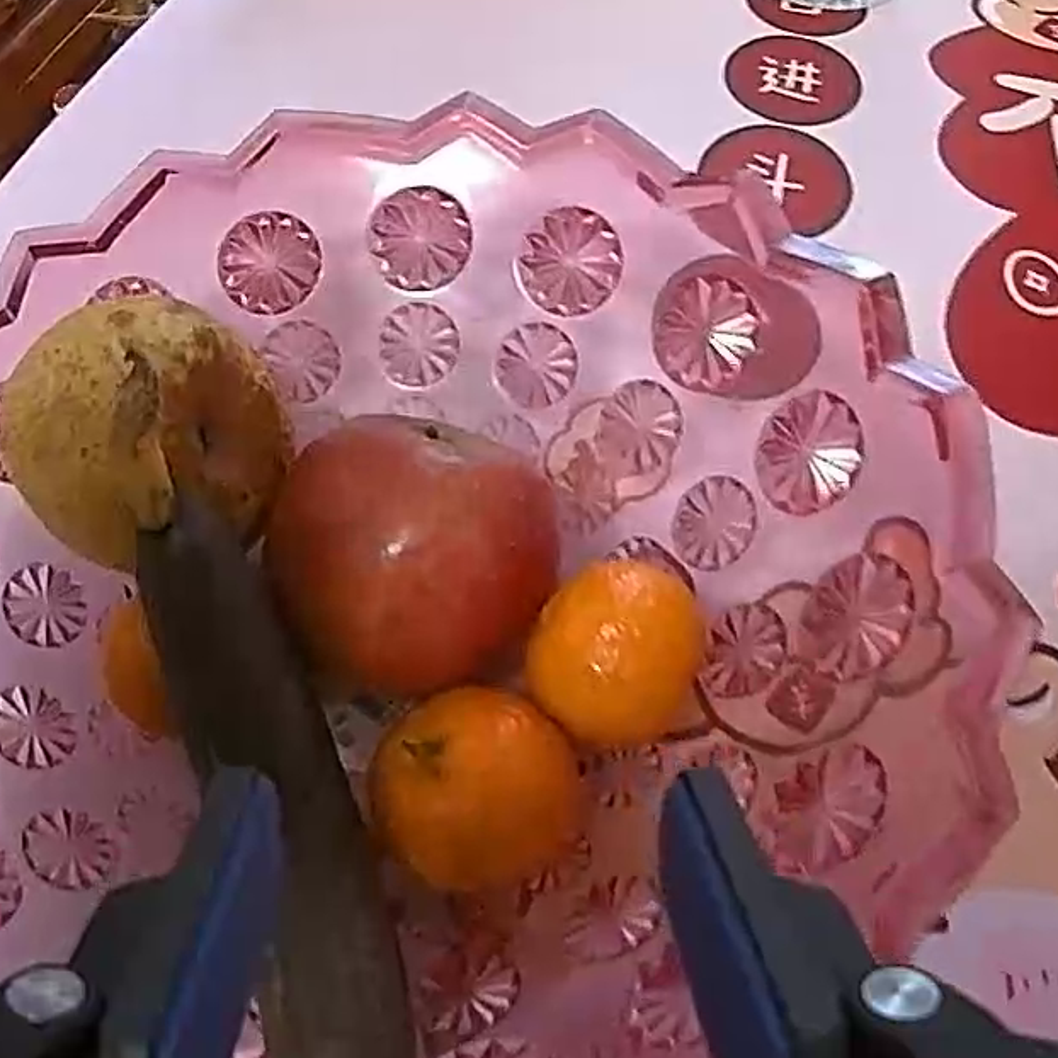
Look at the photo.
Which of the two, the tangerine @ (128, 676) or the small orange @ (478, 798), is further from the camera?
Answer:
the tangerine
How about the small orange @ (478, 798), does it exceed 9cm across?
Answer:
no
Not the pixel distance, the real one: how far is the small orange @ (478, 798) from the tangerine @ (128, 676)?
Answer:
9.0cm
